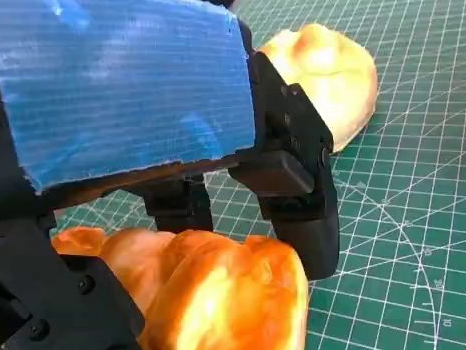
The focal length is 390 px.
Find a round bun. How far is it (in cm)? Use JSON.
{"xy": [330, 75], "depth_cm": 19.2}
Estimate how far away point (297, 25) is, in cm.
32.1
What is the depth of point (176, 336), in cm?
10.5
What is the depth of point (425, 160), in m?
0.191
